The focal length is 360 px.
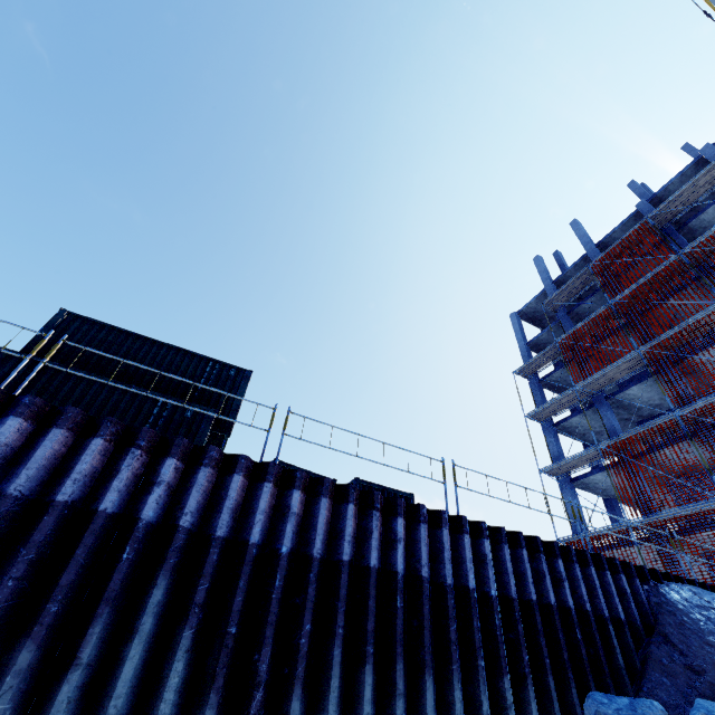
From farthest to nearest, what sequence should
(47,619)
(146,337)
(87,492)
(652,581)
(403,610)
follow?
(146,337), (652,581), (403,610), (87,492), (47,619)

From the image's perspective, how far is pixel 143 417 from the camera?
9031mm

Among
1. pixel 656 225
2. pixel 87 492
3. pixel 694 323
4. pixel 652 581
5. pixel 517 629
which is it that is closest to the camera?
pixel 87 492

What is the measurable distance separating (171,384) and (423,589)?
9.23m

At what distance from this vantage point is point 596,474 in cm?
2142

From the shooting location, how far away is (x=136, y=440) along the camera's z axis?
5281 millimetres

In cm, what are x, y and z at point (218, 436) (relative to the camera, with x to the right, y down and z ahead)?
(-435, 246, 1119)

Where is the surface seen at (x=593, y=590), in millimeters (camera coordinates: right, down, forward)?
(5076, 5004, 7680)

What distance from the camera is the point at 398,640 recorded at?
17.5 ft

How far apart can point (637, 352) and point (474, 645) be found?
1975 cm

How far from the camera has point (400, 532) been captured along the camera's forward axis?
6355 millimetres

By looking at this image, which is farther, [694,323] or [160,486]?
[694,323]

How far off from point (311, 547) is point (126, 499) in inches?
107

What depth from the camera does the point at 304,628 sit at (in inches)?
193

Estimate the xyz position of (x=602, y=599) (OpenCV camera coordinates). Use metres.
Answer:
(5.20, 5.13, 7.58)

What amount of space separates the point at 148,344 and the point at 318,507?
8928 millimetres

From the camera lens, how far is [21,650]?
146 inches

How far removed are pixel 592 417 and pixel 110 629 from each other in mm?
27152

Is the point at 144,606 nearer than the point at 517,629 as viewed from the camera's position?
Yes

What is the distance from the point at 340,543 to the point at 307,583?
784 millimetres

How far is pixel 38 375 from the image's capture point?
8.56 m

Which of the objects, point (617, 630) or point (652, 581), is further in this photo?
point (652, 581)

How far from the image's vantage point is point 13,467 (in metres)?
4.59
